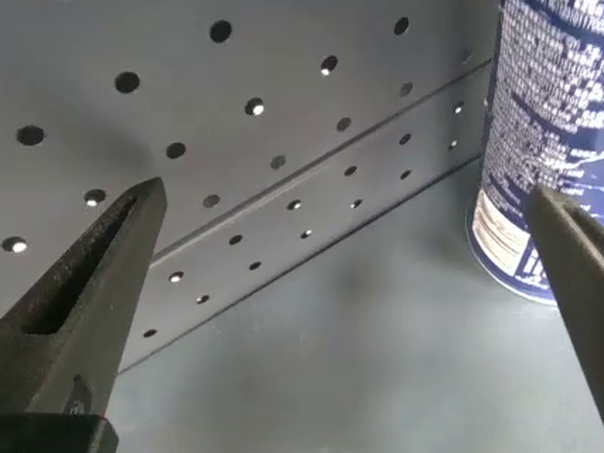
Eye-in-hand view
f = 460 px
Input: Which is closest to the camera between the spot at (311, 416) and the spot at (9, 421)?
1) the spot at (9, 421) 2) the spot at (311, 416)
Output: 1
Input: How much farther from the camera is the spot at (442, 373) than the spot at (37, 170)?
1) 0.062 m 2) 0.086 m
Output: 1
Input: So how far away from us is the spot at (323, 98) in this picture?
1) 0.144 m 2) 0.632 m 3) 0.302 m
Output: 1
